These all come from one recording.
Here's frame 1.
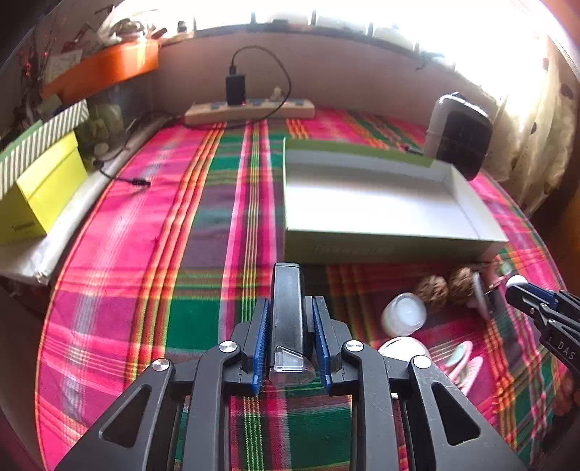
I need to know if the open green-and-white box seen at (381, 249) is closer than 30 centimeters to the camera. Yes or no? Yes.
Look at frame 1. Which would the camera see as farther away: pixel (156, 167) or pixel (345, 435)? Pixel (156, 167) is deeper.
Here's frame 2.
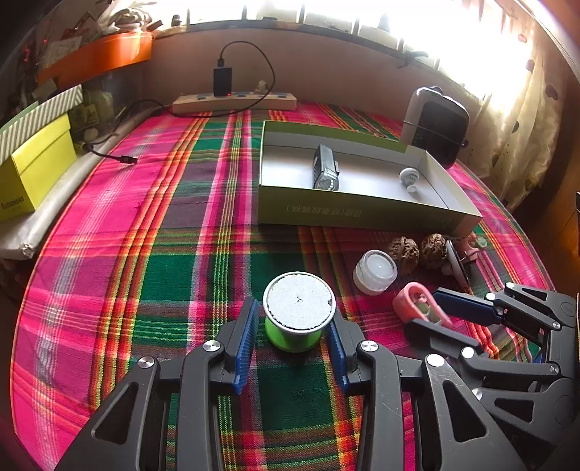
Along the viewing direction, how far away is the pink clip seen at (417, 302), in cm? Roughly 12.7 centimeters.
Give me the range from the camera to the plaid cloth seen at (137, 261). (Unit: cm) Maybe 13.5 centimeters.
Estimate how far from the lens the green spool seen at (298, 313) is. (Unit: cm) 9.6 centimeters from the camera.
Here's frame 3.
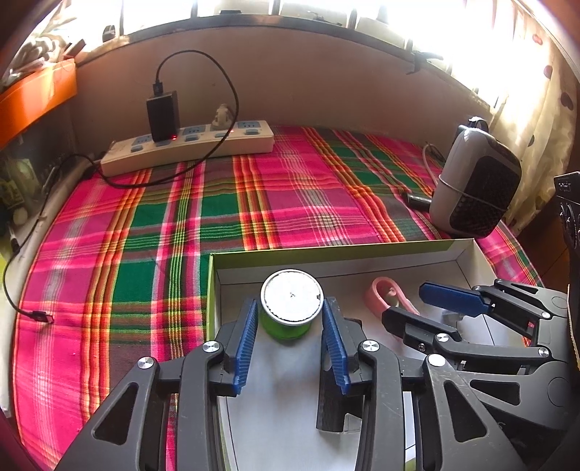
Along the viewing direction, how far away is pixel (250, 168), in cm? I'd say 25.6 centimeters.
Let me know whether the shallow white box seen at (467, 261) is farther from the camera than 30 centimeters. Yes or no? No.
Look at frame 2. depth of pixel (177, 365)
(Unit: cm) It's roughly 6.9 centimeters from the lens.
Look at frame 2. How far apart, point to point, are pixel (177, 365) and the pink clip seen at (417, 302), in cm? ~14.0 centimeters
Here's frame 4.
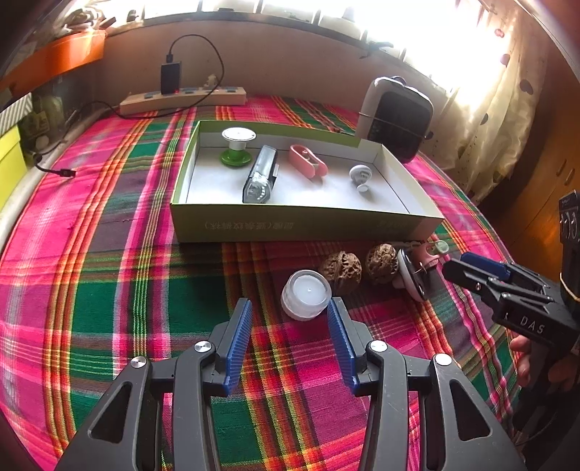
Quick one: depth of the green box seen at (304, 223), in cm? Its depth is about 15.2 centimeters.
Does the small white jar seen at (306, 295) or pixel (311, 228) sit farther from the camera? pixel (311, 228)
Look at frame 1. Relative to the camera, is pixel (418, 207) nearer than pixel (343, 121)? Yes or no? Yes.
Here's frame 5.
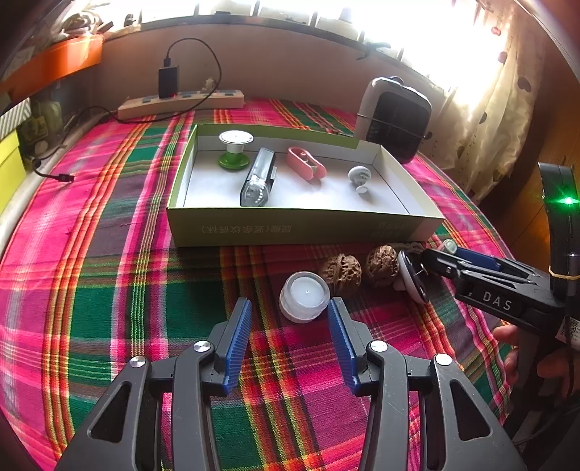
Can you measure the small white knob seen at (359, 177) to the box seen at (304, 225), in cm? Around 11.9 centimeters.
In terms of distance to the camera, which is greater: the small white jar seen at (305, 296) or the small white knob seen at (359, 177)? the small white knob
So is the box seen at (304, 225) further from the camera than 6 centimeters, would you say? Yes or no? Yes.
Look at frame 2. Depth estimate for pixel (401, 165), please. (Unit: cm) Its depth is about 28.6 centimeters.
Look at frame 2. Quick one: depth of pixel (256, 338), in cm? I'd estimate 11.6 centimeters.
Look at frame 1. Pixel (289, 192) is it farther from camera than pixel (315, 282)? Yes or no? Yes.
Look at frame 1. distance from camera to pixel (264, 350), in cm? Roughly 8.7 centimeters from the viewpoint.
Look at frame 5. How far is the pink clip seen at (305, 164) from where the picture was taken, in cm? That's 21.5 centimeters.
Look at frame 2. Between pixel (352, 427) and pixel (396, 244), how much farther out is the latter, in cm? About 6.4 centimeters.
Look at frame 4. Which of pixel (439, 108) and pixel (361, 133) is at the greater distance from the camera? That's pixel (439, 108).
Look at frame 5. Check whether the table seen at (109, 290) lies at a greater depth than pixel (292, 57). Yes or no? No.
